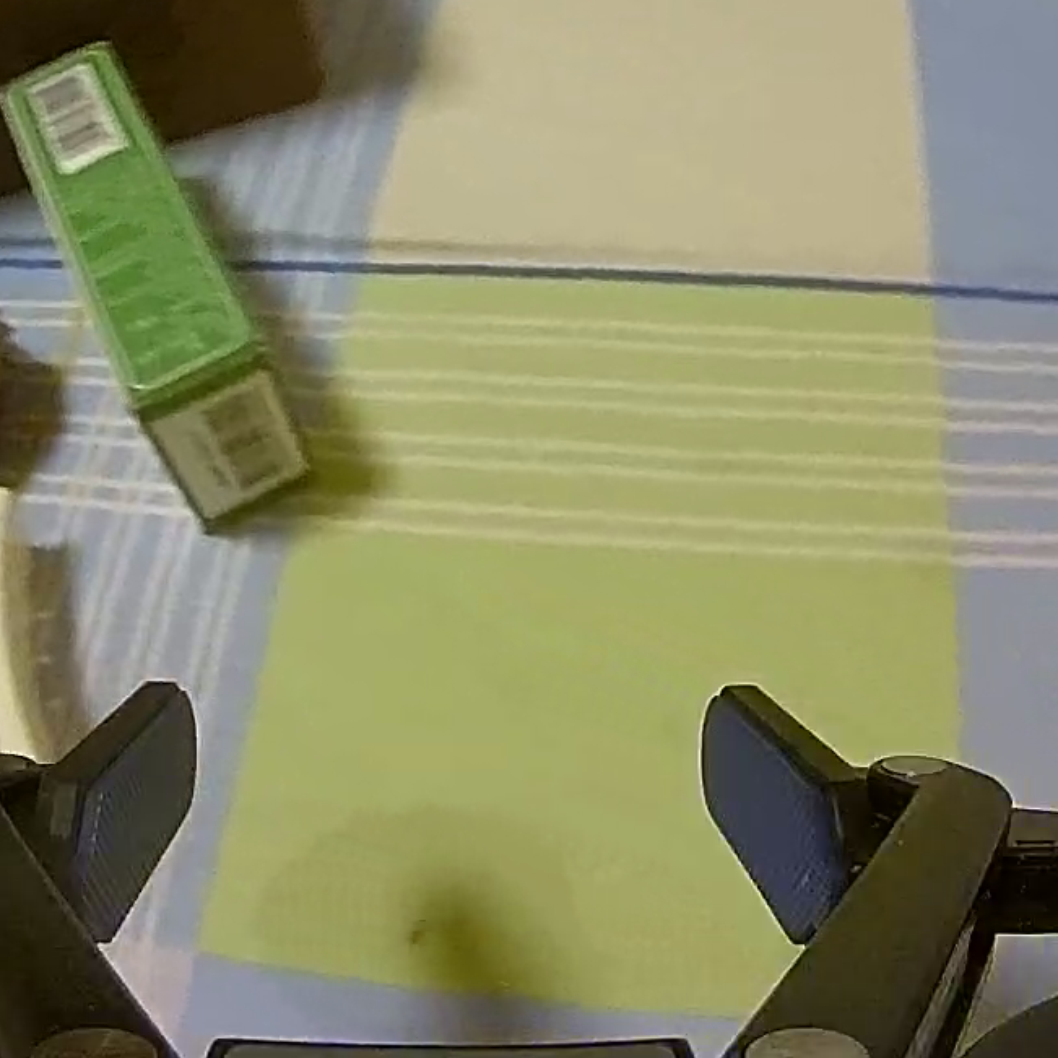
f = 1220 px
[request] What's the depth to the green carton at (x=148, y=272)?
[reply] I'd estimate 25.1 centimeters.
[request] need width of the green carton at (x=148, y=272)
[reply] 3.0 centimeters wide.
